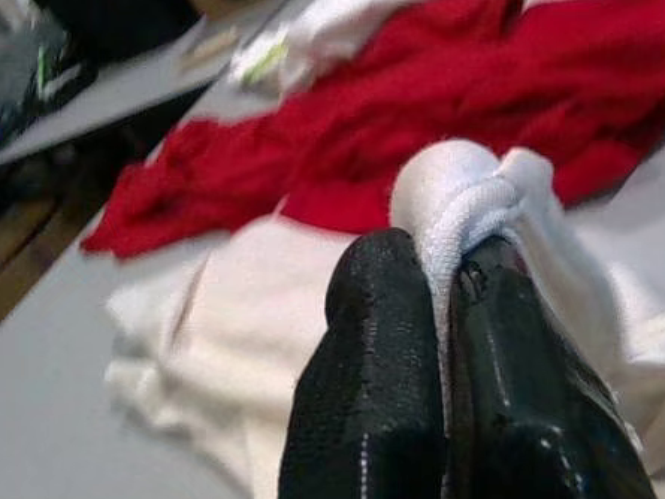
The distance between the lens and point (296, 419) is 7 cm.
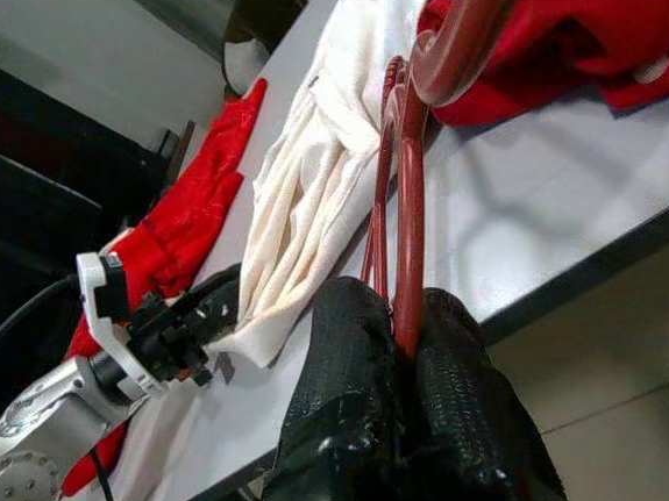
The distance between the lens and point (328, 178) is 30 cm.
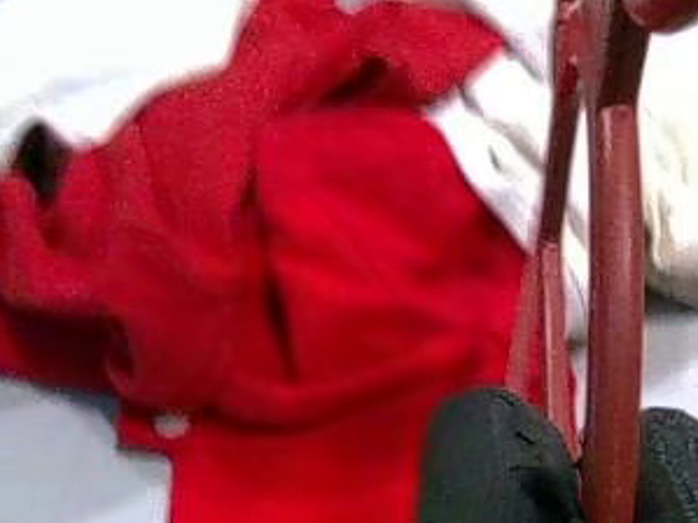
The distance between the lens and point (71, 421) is 30 cm.
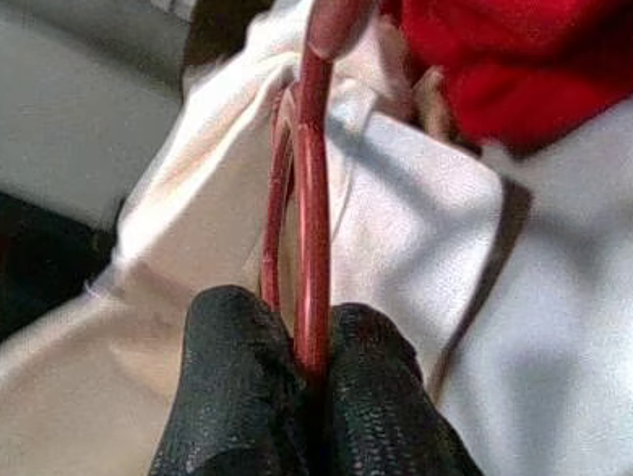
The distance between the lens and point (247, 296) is 9 cm.
